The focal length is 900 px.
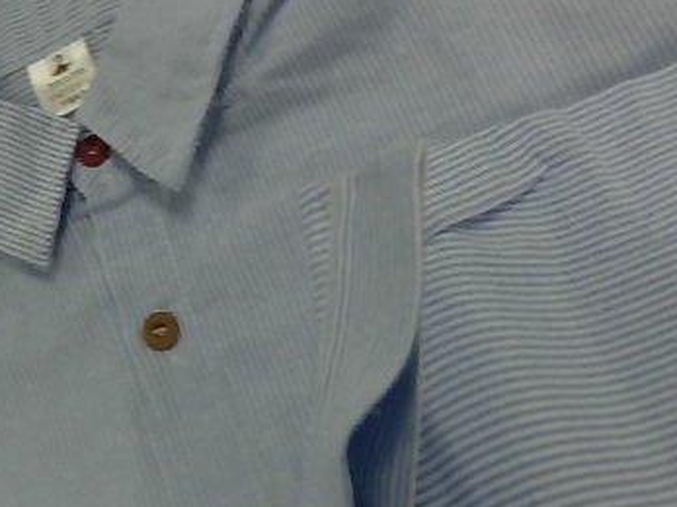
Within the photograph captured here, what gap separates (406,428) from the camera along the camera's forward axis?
18.5cm

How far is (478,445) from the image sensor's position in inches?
9.21

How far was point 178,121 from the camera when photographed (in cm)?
30.2

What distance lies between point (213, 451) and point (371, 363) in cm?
12.4

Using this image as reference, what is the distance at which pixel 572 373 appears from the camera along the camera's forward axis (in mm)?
249

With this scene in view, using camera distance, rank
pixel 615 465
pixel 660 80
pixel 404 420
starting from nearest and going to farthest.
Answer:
pixel 404 420, pixel 615 465, pixel 660 80

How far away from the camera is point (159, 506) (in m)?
0.291

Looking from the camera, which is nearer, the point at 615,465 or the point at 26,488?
the point at 615,465

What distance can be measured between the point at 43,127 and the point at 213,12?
7.8 cm

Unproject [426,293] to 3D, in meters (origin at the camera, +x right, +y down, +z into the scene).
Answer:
(0.024, 0.011, 0.259)

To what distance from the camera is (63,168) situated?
313 mm

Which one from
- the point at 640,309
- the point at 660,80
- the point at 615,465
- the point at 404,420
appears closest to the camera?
the point at 404,420

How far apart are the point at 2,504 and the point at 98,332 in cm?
6.8

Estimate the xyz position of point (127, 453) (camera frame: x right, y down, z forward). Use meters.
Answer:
(-0.070, 0.067, 0.296)

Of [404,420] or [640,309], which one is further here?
[640,309]

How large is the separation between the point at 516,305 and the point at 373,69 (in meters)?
0.095

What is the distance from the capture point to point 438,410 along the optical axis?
0.240 metres

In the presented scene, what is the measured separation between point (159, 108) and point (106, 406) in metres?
0.104

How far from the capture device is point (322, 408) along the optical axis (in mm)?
185

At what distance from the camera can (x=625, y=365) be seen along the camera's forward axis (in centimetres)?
25.4

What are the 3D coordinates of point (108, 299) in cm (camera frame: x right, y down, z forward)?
(-8.0, 1.6, 30.7)

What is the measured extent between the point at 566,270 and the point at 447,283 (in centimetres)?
3.5

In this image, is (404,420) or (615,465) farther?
(615,465)
